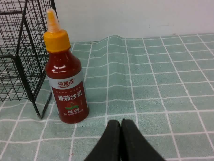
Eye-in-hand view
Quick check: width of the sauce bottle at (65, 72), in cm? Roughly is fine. Close to 5 centimetres.
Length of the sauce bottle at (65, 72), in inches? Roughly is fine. About 7 inches, I think.
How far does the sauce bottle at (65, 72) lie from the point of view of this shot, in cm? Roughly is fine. 29 centimetres or so.
